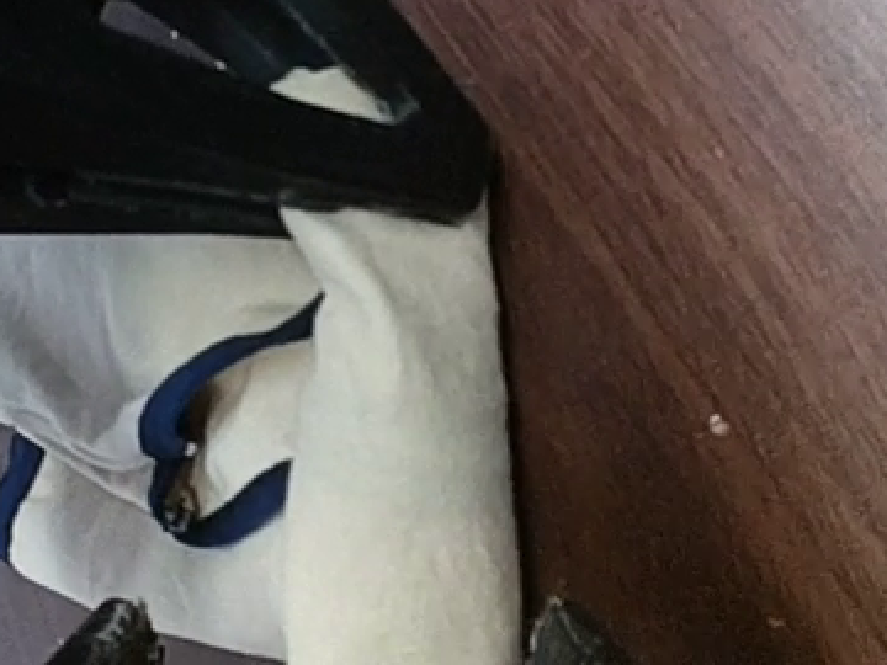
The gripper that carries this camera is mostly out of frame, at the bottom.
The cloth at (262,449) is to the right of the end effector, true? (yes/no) no
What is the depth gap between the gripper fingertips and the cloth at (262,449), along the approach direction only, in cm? 4.9cm
